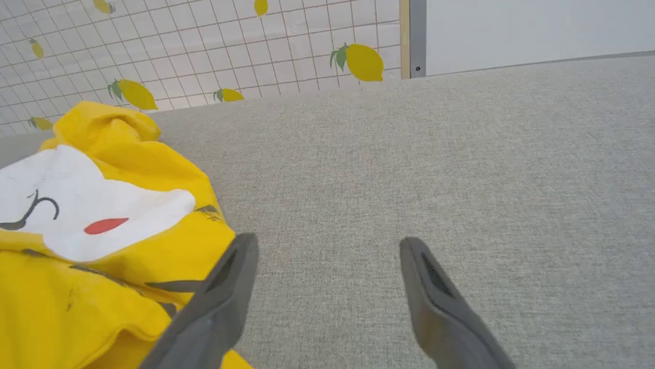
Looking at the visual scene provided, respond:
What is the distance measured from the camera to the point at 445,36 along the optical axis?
945 millimetres

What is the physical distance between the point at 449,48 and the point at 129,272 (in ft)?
3.233

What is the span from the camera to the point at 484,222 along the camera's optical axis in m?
0.181

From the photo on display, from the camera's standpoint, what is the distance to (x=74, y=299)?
0.465 ft

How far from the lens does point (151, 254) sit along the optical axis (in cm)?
15.9

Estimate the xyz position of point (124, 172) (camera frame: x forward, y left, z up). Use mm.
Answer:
(238, 136, 8)

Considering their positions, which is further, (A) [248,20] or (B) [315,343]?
(A) [248,20]

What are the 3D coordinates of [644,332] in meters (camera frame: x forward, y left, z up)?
(0.128, -0.117, -0.055)

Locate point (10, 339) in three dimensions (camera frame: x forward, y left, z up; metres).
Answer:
(0.141, 0.136, -0.066)

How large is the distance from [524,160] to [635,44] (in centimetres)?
101.3

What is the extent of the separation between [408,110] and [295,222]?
14.8 centimetres

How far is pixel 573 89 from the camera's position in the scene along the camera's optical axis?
28.9 cm

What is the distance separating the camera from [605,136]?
0.754 feet

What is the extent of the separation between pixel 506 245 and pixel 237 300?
0.136 m

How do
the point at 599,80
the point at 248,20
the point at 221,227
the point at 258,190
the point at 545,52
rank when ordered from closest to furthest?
the point at 221,227 → the point at 258,190 → the point at 599,80 → the point at 248,20 → the point at 545,52

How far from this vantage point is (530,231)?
0.174 m

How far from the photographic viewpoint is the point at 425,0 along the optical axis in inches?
35.29

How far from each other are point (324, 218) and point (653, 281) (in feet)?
0.487

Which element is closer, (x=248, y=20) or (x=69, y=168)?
(x=69, y=168)

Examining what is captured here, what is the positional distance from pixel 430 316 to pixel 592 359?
0.299 ft

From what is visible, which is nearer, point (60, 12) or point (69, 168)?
point (69, 168)

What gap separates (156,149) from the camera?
0.238 m

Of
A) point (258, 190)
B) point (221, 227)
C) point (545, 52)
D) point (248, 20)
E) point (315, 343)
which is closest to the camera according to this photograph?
point (315, 343)
